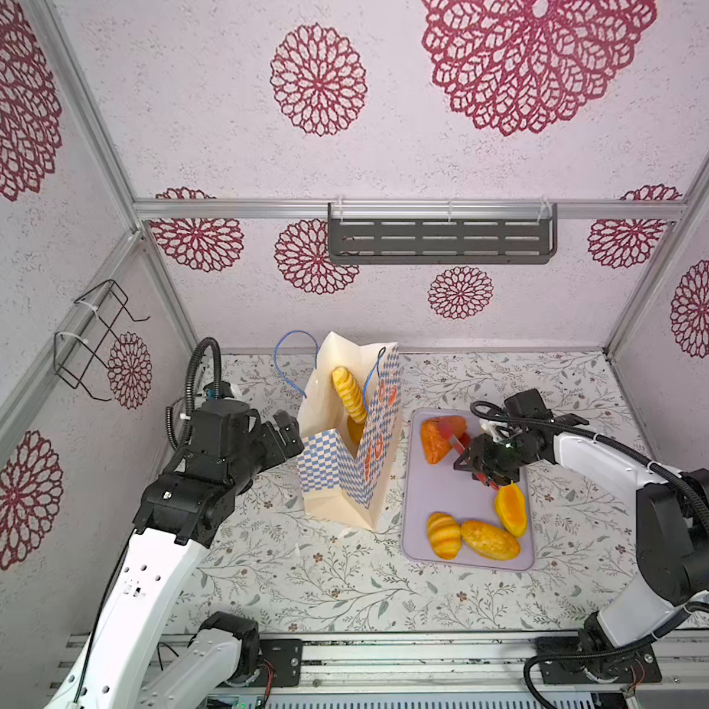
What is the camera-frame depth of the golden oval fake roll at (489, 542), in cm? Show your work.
Physical size ≈ 11.7 cm
Edge pixels: (460, 529), (518, 554)
Apparent size = √((518 − 460)² + (554 − 529)²) = 63 px
Focal length ≈ 440 px
Depth = focal length × physical size / apparent size = 440 × 11.7 / 63 = 81.7 cm
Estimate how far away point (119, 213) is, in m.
0.928
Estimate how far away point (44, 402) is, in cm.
68.4
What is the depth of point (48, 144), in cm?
73.2
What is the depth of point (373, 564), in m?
0.866
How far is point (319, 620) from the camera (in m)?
0.799
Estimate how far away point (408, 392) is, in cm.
115.3
